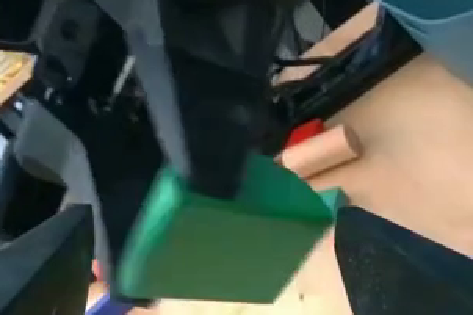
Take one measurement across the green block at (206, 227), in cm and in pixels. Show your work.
True size ≈ 3.9 cm
Edge pixels: (133, 224), (323, 232)
Size in the image = √((323 − 133)² + (232 − 224)²) = 190 px
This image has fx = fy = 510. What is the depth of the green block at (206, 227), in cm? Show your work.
Distance from the camera = focal length × true size / size in the image = 510 × 3.9 / 190 = 10.5 cm
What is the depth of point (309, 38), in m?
0.846
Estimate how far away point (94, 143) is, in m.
0.153
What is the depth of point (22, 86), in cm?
221.1
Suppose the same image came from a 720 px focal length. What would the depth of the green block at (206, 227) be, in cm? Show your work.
Distance from the camera = focal length × true size / size in the image = 720 × 3.9 / 190 = 14.8 cm
